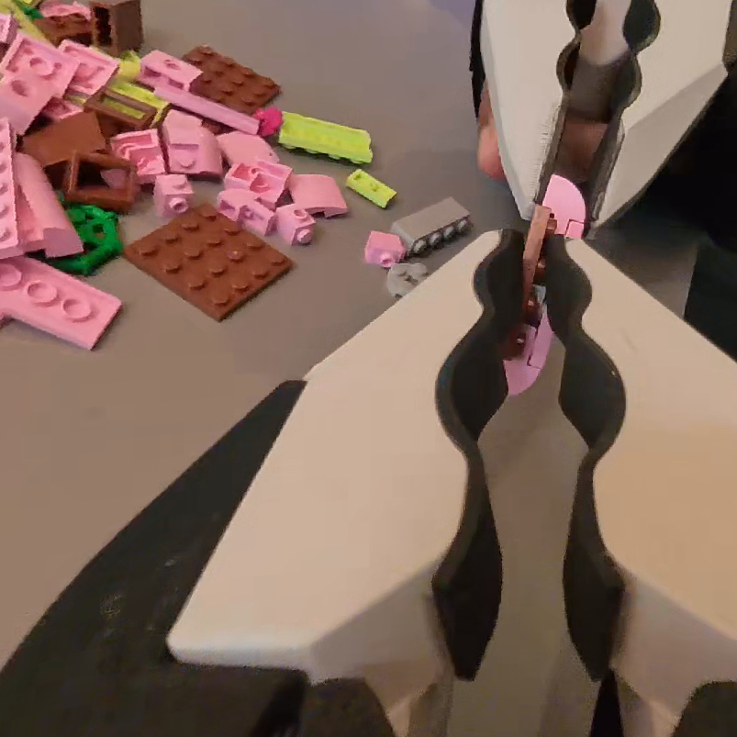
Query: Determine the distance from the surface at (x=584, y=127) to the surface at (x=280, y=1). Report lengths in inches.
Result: Close to 6.7 in.
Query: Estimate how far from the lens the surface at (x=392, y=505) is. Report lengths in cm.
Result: Roughly 8.0 cm.
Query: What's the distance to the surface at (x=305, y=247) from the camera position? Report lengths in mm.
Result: Estimated at 243 mm.
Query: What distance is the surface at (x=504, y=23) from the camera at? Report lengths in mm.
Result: 170 mm, roughly.
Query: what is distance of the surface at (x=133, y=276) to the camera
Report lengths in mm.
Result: Roughly 216 mm.
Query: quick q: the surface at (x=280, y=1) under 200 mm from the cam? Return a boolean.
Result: False
